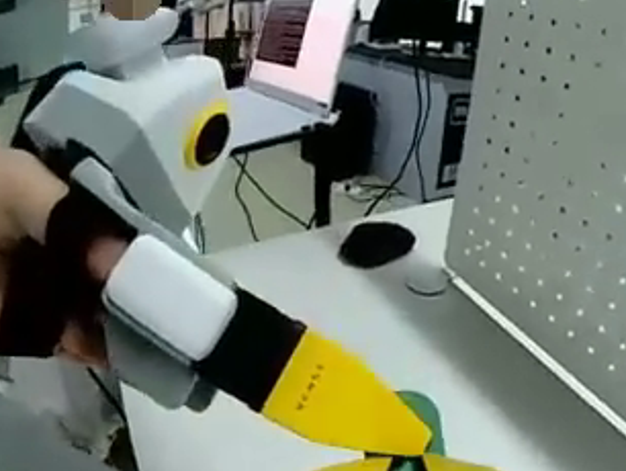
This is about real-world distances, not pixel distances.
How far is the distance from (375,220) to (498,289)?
0.791 feet

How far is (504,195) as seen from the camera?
388 mm

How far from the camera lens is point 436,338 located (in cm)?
41.2

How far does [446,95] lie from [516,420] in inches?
81.16

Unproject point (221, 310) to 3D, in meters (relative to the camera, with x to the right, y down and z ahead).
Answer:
(-0.023, 0.018, 0.105)

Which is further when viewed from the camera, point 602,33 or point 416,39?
point 416,39

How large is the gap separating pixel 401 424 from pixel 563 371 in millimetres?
339

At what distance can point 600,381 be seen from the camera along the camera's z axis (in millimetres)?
306

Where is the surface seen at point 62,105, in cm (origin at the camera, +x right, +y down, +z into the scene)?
(-9.3, -4.6, 13.3)

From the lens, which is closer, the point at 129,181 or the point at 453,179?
the point at 129,181

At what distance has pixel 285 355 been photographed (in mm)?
106

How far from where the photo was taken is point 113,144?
0.129 meters

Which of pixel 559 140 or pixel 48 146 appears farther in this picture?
pixel 559 140

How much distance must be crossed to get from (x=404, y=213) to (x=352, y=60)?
2.287 meters

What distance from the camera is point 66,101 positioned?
0.132 metres

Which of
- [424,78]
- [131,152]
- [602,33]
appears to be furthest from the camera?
[424,78]

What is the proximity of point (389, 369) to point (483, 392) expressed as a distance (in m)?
0.089

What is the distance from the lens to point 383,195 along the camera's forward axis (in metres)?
2.430

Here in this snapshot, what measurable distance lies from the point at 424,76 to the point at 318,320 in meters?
2.069

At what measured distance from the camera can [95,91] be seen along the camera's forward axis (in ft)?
0.432

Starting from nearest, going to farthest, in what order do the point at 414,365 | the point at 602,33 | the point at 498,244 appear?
1. the point at 602,33
2. the point at 414,365
3. the point at 498,244

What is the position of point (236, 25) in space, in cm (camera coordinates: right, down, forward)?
(-91.0, -223.7, 424.8)

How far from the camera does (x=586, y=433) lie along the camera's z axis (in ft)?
0.956
